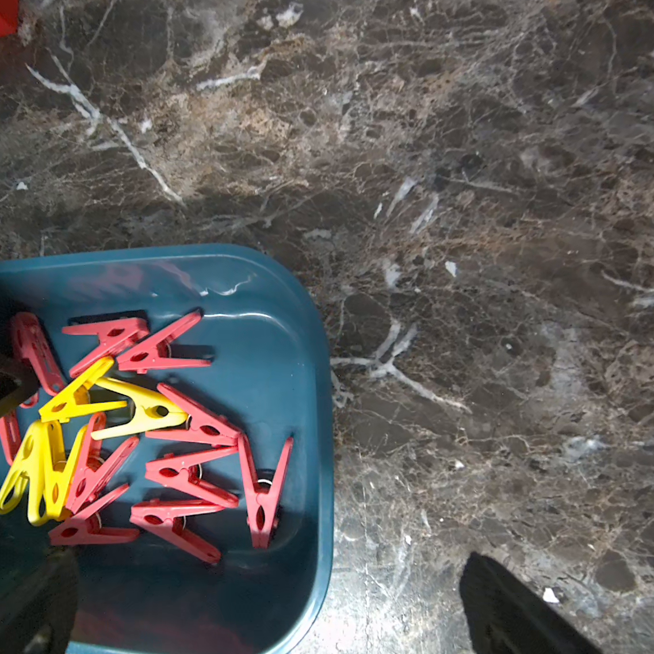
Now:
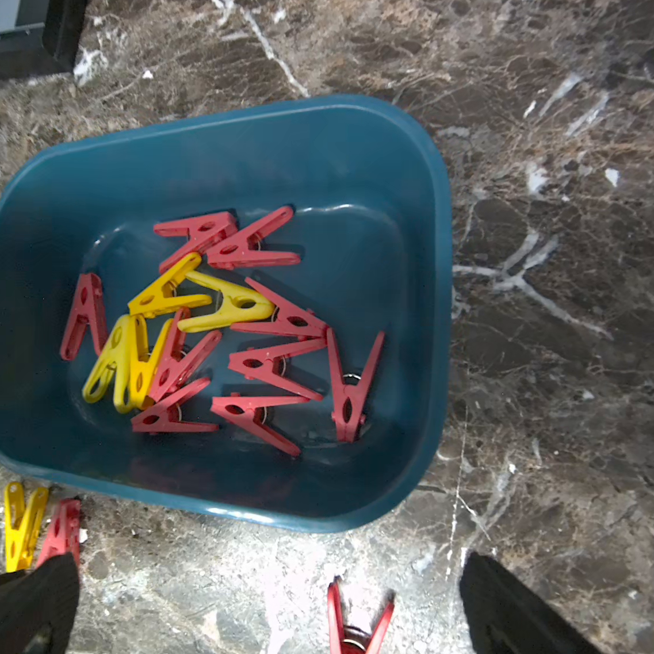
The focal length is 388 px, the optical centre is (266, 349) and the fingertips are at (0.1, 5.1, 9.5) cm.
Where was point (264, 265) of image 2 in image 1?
[176, 369]
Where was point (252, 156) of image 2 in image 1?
[151, 278]
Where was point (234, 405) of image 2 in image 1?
[153, 516]
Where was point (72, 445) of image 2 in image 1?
out of view
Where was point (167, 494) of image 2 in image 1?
[87, 645]
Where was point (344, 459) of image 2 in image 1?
[262, 564]
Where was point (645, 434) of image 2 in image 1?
[507, 493]
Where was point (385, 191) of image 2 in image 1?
[279, 305]
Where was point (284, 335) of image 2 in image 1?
[198, 443]
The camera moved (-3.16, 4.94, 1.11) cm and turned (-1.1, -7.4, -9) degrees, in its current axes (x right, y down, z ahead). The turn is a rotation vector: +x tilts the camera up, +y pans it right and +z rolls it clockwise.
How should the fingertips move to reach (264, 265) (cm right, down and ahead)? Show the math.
In image 1: (176, 369)
Lens distortion: small, but non-square pixels can throw off triangulation
Depth: about 23.0 cm
Right of the camera: about -0.1 cm
Down from the camera: about -4.6 cm
Offset = (right, down, depth) - fingertips = (-0.1, -4.6, 23.0) - (0.1, 5.1, 9.5) = (-0.2, -9.7, 13.5) cm
Between the fingers? no
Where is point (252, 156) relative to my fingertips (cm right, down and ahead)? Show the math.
In image 1: (151, 278)
Lens distortion: small, but non-square pixels can throw off triangulation
Depth: about 20.2 cm
Right of the camera: about -0.7 cm
Down from the camera: about -9.4 cm
Offset = (right, down, depth) - fingertips = (-0.7, -9.4, 20.2) - (0.1, 5.1, 9.5) = (-0.8, -14.5, 10.7) cm
Between the fingers? no
